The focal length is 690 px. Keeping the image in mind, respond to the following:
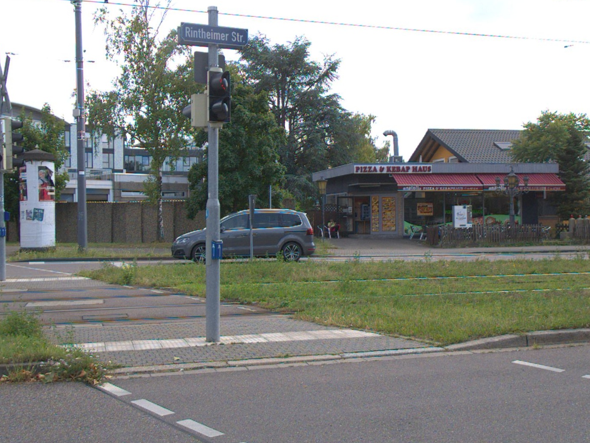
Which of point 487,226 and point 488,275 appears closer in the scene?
point 488,275

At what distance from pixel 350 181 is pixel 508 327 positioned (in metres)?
31.9

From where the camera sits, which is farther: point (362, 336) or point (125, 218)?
point (125, 218)

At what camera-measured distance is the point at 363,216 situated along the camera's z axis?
41.0m

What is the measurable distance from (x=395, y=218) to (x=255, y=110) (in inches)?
405

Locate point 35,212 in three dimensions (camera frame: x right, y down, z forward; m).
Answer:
(-11.07, -0.34, 29.62)

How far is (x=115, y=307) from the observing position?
11.5 metres

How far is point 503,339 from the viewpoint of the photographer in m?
7.70

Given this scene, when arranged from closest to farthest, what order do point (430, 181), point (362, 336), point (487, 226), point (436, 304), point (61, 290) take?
point (362, 336)
point (436, 304)
point (61, 290)
point (487, 226)
point (430, 181)

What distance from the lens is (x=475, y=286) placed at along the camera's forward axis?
562 inches

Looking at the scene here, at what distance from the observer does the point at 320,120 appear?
6247 cm

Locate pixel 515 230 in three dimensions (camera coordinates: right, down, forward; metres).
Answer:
(10.94, 0.44, 34.32)

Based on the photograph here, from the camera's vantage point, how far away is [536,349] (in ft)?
24.6

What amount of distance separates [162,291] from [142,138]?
2244 cm

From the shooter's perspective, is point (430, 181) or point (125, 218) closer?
point (430, 181)

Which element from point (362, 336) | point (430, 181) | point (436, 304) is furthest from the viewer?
point (430, 181)

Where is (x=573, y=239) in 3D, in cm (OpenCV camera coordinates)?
(1406, 85, 3490)

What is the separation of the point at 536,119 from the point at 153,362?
39200mm

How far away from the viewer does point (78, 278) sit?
1661cm

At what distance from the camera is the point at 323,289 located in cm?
1337

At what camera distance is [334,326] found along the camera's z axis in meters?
9.01

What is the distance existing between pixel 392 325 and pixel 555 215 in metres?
38.1

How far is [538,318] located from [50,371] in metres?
5.99
